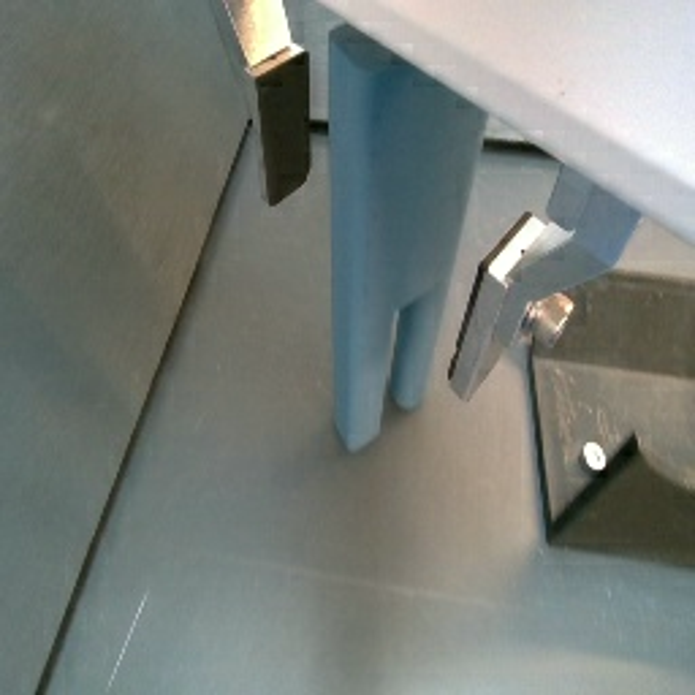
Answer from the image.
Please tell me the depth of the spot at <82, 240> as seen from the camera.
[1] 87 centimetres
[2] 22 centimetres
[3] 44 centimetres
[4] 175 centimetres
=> 2
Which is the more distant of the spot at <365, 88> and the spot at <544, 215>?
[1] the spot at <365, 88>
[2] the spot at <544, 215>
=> 2
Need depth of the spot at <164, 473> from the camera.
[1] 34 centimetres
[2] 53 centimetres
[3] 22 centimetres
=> 3
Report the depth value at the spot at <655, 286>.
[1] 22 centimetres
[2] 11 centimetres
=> 1
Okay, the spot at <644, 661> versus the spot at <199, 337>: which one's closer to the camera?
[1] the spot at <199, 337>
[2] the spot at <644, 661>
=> 2
